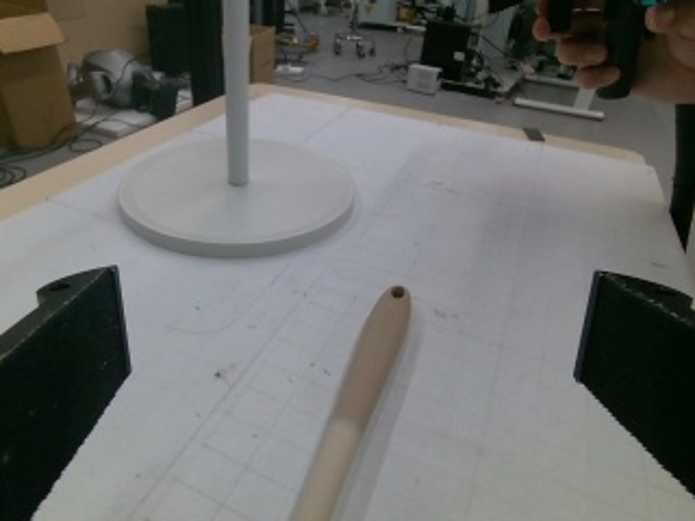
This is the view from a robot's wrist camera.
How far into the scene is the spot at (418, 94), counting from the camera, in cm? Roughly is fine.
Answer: It's 301 cm away.
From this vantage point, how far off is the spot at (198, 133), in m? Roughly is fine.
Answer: It's about 0.54 m away.
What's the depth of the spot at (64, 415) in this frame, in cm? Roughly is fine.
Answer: Looks like 7 cm.
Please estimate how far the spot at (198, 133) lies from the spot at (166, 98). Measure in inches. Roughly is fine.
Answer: About 76 in apart.
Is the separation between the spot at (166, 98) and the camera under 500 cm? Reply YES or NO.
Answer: YES
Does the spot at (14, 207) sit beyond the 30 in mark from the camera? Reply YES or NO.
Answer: NO
